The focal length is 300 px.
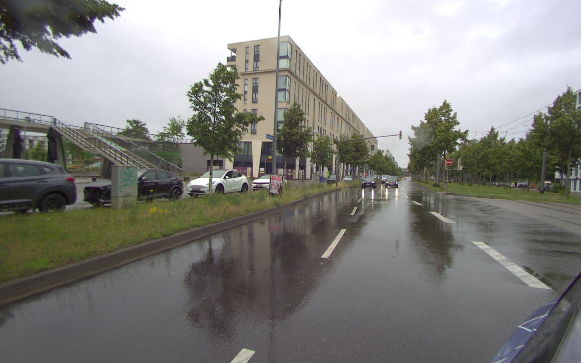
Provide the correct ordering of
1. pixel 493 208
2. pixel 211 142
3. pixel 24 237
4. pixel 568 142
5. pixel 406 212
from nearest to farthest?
pixel 24 237, pixel 406 212, pixel 211 142, pixel 493 208, pixel 568 142

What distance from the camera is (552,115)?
99.3 ft

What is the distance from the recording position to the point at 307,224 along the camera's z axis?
27.8 feet

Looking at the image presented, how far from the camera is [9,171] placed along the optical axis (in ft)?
27.0

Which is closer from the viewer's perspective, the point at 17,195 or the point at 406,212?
the point at 17,195

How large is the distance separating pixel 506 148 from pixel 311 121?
120 feet

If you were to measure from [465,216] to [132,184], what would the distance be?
11861mm

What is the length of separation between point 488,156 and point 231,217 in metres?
65.0

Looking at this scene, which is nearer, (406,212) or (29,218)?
(29,218)

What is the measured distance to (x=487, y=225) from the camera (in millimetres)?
8993

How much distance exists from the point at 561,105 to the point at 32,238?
135 ft

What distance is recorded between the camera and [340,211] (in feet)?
126

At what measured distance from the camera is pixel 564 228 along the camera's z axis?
8.70 meters

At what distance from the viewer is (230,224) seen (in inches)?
325

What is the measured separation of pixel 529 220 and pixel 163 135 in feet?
170

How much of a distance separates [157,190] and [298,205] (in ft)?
24.9

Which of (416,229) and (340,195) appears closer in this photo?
(416,229)

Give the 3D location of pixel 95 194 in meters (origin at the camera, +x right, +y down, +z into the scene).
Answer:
(-7.10, 0.61, 11.14)

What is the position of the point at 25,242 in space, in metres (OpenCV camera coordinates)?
(-4.36, 1.04, 5.01)

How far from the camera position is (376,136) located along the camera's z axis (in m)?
33.4

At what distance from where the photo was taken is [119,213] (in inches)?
309

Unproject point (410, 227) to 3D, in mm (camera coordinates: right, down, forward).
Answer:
(3503, 1350, 8496)

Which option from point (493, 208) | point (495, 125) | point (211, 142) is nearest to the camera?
point (211, 142)
